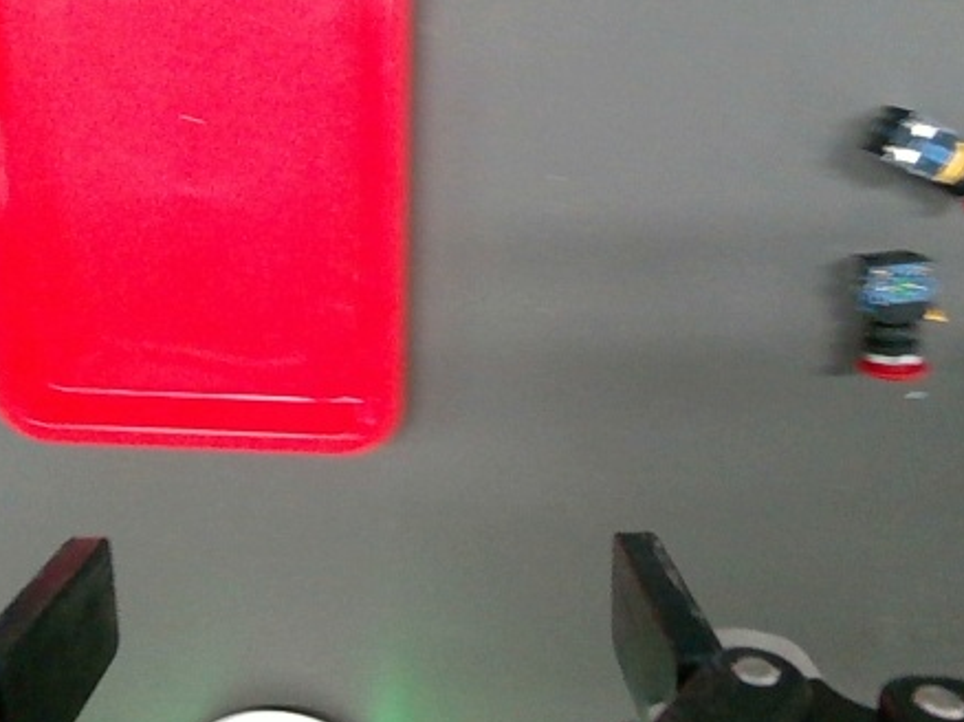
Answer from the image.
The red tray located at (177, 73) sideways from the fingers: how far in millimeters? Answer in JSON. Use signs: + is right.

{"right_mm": -136}

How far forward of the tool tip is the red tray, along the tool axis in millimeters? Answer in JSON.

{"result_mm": 359}

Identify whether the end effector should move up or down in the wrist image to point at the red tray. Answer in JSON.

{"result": "up"}

